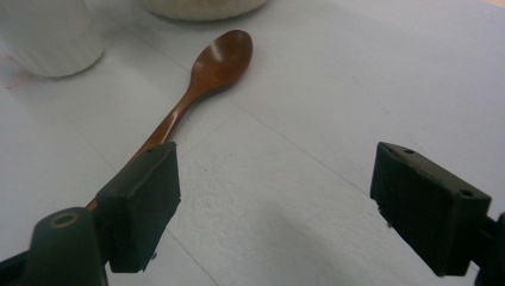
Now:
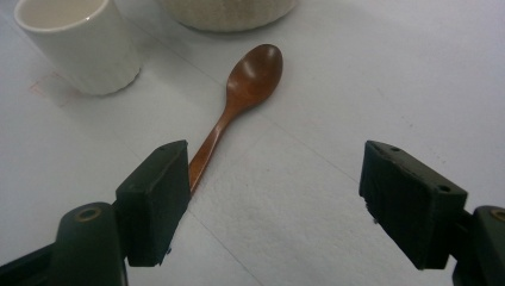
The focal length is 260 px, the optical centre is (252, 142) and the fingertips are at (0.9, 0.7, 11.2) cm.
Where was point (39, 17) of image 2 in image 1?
out of view
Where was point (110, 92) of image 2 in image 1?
[65, 74]
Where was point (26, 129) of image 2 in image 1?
out of view
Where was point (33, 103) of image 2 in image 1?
out of view
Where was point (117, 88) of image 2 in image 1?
[74, 71]
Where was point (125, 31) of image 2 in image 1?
[85, 11]
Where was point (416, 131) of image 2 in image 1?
[392, 118]
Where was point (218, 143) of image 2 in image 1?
[176, 125]
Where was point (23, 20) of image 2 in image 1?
out of view
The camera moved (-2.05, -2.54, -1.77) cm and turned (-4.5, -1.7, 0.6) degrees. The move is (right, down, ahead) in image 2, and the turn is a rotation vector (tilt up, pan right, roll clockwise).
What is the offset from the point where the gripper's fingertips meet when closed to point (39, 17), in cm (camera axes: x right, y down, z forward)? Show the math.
Same point in image 1: out of view, so can't triangulate
Depth by eye ~ 19.1 cm
Right of the camera = (x - centre x) * depth / focal length = (39 - 252) * 19.1 / 260 = -15.6 cm
Down from the camera = (y - centre y) * depth / focal length = (17 - 142) * 19.1 / 260 = -9.2 cm
Offset = (right, down, depth) - fingertips = (-15.6, -9.2, 19.1) - (0.9, 0.7, 11.2) = (-16.5, -9.9, 7.9) cm
Is that point where the fingertips would close? no
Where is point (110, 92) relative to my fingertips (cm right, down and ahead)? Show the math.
Same point in image 1: (65, 74)
Lens distortion: small
Without the rotation = (65, 74) rotated by (4.5, 1.7, -0.6) degrees = (71, 55)
Shift in x = 71 - 110 = -39 px
Pixels from centre = 71 - 252 = -181 px
Depth = (focal length * move right - pixels from centre * move ahead) / shift = (260 * (-2.05) - (-181) * (-1.77)) / (-39) = (-533 - 320.37) / (-39) = -853.37 / (-39) = 21.9 cm
Right of the camera ~ -12.1 cm
Down from the camera ~ -4.3 cm
Offset = (right, down, depth) - fingertips = (-12.1, -4.3, 21.9) - (0.9, 0.7, 11.2) = (-13.0, -5.0, 10.7) cm
Is that point where the fingertips would close? no
